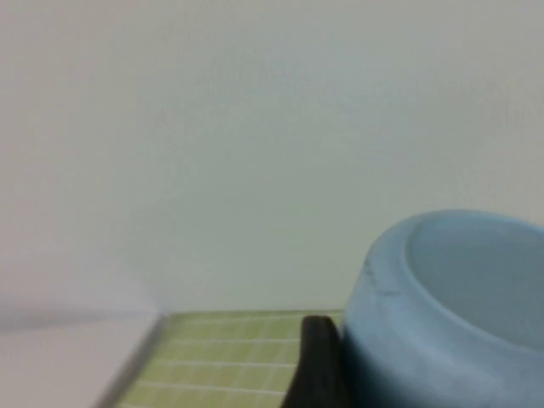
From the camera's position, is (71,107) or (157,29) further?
(71,107)

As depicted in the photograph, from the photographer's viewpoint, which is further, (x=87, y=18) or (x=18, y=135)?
(x=18, y=135)

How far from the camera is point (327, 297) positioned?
0.643 metres

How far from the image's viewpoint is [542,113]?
411 mm

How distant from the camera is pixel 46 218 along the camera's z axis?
2.227ft

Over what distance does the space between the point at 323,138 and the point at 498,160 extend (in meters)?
0.154

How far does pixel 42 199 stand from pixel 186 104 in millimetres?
269

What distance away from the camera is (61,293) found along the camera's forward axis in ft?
2.580

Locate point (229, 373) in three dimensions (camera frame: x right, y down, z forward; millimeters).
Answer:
(-43, 197, 626)

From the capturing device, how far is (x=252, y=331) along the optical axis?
2.179 feet

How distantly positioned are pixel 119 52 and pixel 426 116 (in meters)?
0.285

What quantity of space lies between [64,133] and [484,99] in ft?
1.400

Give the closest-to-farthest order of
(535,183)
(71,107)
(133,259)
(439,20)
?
1. (439,20)
2. (535,183)
3. (71,107)
4. (133,259)

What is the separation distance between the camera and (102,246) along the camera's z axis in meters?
0.689

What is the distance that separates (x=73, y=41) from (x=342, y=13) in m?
0.255

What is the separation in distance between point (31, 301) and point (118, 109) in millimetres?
439

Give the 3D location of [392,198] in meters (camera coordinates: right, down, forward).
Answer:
(0.126, -0.013, 0.511)

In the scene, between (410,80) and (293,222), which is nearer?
(410,80)

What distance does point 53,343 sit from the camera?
2.672 feet

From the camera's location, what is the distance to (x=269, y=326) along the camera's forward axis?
657mm

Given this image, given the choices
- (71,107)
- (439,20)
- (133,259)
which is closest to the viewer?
(439,20)

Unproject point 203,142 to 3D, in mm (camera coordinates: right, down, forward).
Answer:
(-64, -71, 529)

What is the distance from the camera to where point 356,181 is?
50.6cm
